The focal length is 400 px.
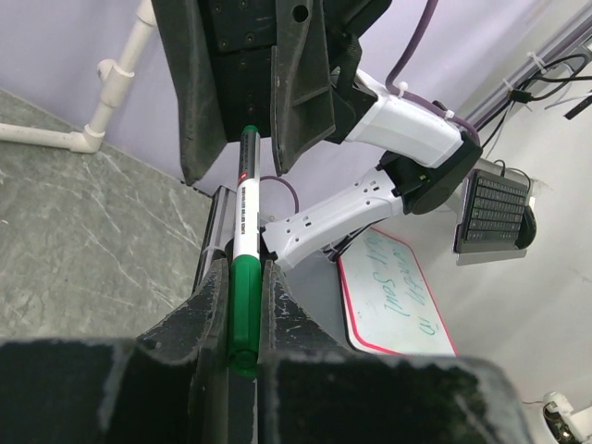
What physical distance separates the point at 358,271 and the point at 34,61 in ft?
2.55

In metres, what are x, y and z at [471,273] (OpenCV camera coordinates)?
(0.585, 0.173, 1.375)

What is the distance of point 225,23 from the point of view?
21.5 centimetres

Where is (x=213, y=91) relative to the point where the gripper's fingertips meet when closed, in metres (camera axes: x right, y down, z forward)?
(-0.027, -0.086, 0.056)

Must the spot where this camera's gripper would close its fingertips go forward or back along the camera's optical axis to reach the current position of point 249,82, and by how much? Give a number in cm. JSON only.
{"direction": "forward", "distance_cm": 8.1}

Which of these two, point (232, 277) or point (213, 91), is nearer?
point (232, 277)

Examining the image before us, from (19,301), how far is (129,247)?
17.7 centimetres

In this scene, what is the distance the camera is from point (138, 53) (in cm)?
57.7

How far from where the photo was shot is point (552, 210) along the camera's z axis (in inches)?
47.05

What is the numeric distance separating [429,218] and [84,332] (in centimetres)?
95.6

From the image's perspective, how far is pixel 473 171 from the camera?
722mm

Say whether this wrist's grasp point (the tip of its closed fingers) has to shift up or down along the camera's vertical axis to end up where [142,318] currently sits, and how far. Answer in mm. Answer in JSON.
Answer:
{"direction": "down", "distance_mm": 117}

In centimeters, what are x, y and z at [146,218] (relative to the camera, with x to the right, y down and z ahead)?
(-25.7, -0.5, 66.9)

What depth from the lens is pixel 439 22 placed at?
2.295ft

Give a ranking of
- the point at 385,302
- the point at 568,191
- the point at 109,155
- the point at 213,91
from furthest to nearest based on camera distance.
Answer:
1. the point at 568,191
2. the point at 385,302
3. the point at 109,155
4. the point at 213,91

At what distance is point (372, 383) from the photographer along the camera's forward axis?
0.110 ft

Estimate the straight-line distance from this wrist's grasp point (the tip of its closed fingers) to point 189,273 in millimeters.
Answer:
530

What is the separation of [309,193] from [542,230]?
81.6 centimetres

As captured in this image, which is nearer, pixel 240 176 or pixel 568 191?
pixel 240 176

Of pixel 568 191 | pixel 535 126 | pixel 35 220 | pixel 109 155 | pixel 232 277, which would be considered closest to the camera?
pixel 232 277

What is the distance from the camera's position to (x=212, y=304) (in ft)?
0.33

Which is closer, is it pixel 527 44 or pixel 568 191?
pixel 527 44

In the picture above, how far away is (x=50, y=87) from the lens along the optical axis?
703 mm

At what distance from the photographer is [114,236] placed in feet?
1.98

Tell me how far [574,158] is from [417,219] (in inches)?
16.32

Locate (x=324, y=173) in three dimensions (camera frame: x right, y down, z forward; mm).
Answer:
(58, -102, 849)

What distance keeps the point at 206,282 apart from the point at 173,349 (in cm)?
4.6
